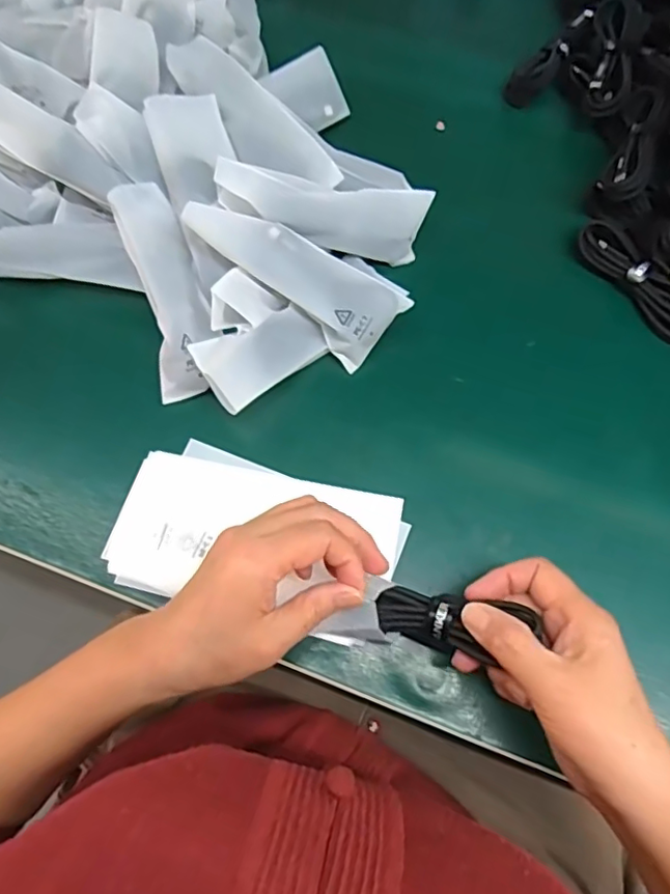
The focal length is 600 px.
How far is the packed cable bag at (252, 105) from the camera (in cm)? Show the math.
Opposite edges: (196, 37), (329, 188)
True size: about 14.7 cm
Apparent size = sqrt((329 - 196)^2 + (188 - 37)^2) = 201 px
Depth = focal length * true size / apparent size = 600 * 14.7 / 201 = 43.9 cm
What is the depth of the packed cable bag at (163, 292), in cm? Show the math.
Opposite edges: (138, 183), (196, 395)
True size: about 15.2 cm
Apparent size = sqrt((196 - 138)^2 + (395 - 183)^2) = 220 px
Depth = focal length * true size / apparent size = 600 * 15.2 / 220 = 41.5 cm
